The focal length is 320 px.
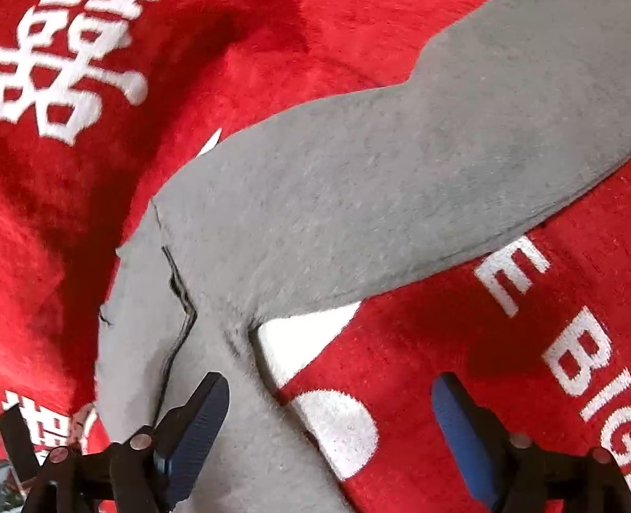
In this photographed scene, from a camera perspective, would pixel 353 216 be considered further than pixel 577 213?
Yes

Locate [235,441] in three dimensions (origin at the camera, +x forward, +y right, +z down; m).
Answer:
(0.183, -0.056, 0.123)

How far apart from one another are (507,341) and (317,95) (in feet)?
0.62

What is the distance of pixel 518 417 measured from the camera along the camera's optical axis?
0.10 meters

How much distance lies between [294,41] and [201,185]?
5.77 inches

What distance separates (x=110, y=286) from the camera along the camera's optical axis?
1.174 feet

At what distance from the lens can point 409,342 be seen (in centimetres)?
13.9

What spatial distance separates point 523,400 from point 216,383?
12.7cm

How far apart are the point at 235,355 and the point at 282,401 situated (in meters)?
0.04

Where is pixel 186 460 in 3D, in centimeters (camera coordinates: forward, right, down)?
(6.8, -3.6, 5.4)

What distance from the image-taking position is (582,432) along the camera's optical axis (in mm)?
85

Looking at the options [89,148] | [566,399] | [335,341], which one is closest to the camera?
[566,399]

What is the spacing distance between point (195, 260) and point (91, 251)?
0.617 ft

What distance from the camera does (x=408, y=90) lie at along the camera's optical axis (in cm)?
15.2

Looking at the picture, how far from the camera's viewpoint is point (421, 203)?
0.463 ft

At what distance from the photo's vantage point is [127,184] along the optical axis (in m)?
0.28

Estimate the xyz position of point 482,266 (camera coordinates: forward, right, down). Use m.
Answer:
(0.129, 0.075, 0.003)

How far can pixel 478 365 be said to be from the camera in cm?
12.1

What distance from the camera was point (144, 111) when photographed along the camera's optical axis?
237 millimetres

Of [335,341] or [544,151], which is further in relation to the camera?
[335,341]

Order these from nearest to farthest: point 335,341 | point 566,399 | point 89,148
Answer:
1. point 566,399
2. point 335,341
3. point 89,148

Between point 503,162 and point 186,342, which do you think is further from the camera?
point 186,342

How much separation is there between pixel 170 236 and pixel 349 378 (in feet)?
0.66
